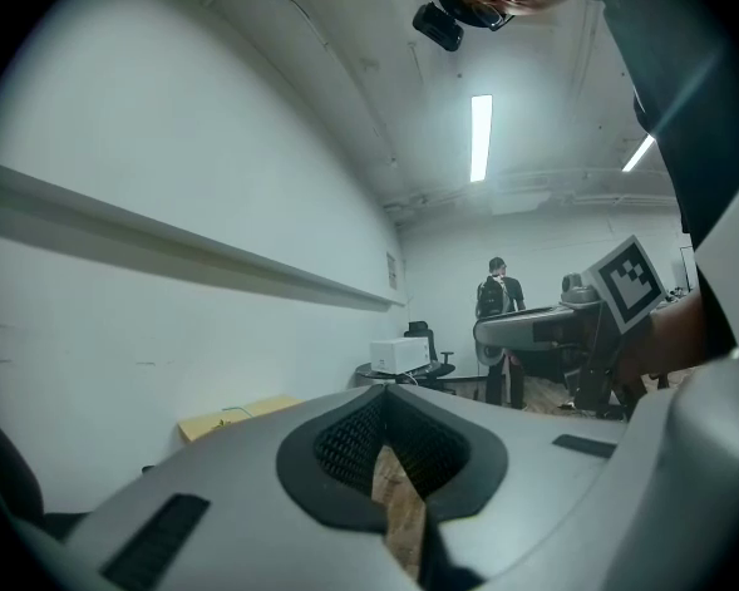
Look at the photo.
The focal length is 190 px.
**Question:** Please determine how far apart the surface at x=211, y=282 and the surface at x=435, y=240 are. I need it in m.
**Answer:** about 3.131 m

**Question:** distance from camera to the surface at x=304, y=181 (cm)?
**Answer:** about 117.6 cm

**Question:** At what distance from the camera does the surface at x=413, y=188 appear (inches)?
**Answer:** about 99.5 in

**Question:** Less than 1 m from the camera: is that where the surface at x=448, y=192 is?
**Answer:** no

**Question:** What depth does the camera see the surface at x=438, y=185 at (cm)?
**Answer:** about 243.6 cm

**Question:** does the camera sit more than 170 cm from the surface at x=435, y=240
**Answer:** yes

